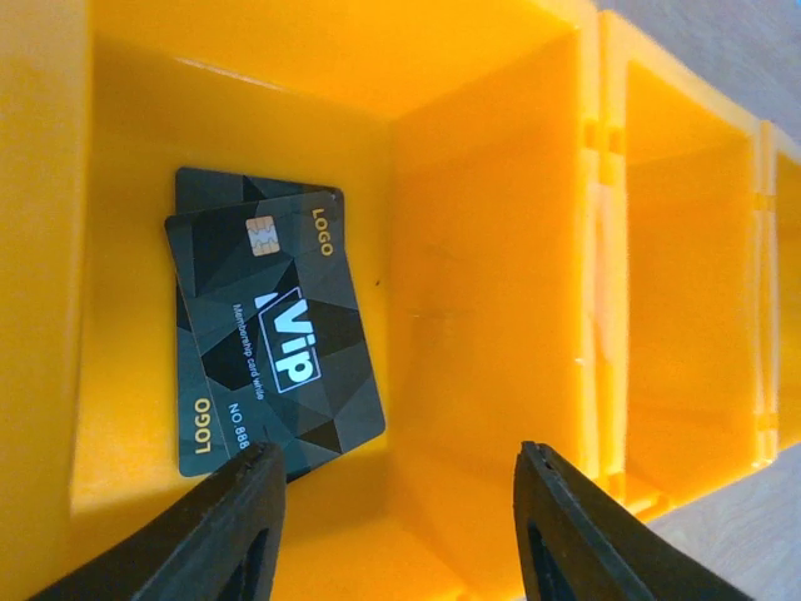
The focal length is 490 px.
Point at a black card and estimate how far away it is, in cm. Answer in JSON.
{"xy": [265, 281], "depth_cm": 14.7}
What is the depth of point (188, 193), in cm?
13.5
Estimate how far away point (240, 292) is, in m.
0.142
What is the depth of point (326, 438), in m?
0.158
